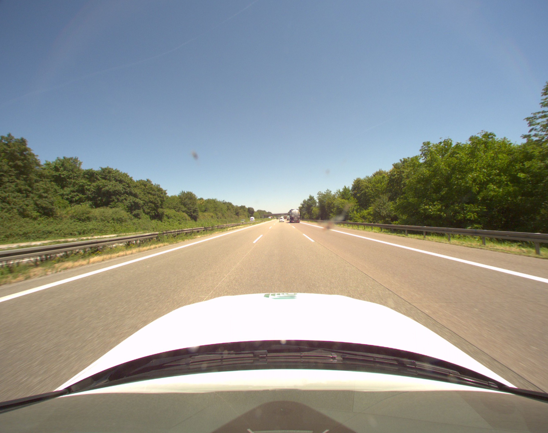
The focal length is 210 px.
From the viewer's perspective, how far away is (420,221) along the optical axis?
1709 cm

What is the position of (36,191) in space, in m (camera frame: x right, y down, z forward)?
(-34.80, -3.35, 29.62)

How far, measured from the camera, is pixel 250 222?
2011 inches

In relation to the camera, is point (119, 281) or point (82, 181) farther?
point (82, 181)

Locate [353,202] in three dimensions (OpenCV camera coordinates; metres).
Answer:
(21.42, -3.46, 57.83)

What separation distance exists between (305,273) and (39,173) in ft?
154

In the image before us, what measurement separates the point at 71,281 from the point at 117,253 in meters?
4.49

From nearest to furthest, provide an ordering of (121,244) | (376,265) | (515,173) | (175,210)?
(376,265) → (121,244) → (515,173) → (175,210)

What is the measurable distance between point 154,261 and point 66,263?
8.63 ft

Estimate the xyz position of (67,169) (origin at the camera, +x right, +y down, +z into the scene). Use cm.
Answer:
(-3836, -818, 3733)

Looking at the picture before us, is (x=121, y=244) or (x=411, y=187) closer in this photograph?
(x=121, y=244)

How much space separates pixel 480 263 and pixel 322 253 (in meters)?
4.92

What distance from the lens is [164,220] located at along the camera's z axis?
55352 millimetres

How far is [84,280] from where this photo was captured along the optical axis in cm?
539

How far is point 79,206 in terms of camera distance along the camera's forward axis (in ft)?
122

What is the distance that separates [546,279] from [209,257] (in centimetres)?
966

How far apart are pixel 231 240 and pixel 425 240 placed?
1212 centimetres

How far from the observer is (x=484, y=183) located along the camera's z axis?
15.4m

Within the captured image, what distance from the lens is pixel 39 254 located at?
678 centimetres

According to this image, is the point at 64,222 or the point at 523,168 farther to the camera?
the point at 64,222

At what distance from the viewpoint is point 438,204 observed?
15.5 metres

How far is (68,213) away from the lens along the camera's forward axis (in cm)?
3175

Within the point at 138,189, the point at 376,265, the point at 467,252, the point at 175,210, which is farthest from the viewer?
the point at 175,210
